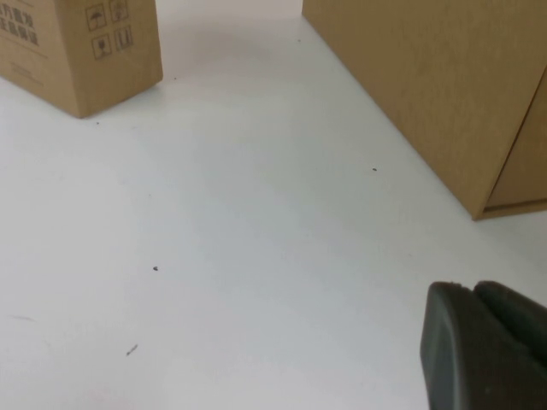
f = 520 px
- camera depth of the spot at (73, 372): 24 cm.
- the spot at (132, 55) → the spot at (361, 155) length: 19 cm.
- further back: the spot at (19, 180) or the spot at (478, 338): The spot at (19, 180).
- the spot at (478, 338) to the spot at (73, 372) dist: 20 cm.
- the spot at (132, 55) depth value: 41 cm.
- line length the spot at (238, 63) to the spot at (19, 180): 23 cm.
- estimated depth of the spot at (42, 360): 24 cm.
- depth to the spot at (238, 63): 49 cm.
